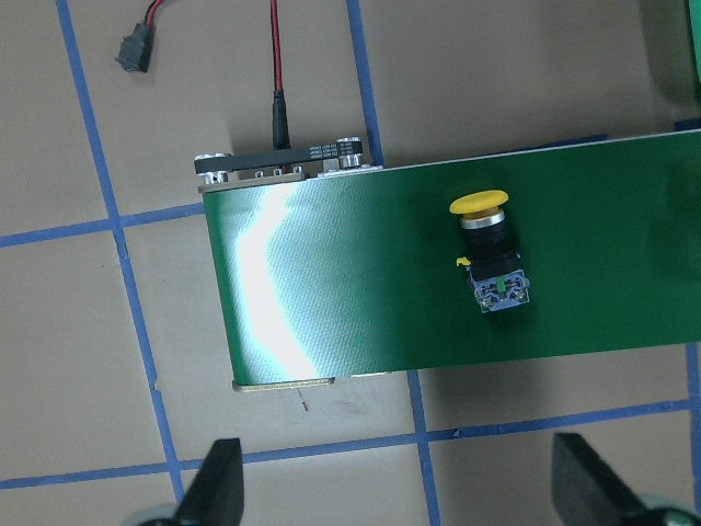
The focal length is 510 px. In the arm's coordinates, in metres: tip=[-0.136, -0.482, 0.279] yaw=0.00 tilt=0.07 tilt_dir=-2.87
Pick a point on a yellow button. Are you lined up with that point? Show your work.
Yellow button: at (473, 203)
Where the gripper would land: (391, 304)
Error right in the image ~ 0.058 m
Error up in the image ~ 0.072 m
Image right, in the arm's axes = (cos(yaw), sin(yaw)) = (cos(0.00), sin(0.00)) = (1.000, 0.000)
Image up, in the arm's axes = (-sin(yaw), cos(yaw)) = (0.000, 1.000)
Move = error right * image right + error up * image up = 0.058 * (1.000, 0.000) + 0.072 * (0.000, 1.000) = (0.058, 0.072) m
Goal = tip + move = (-0.136, -0.482) + (0.058, 0.072) = (-0.078, -0.410) m
Length of the move = sqrt(0.058**2 + 0.072**2) = 0.092 m
Lined up (within 0.02 m)? 0.092 >= 0.02, so no
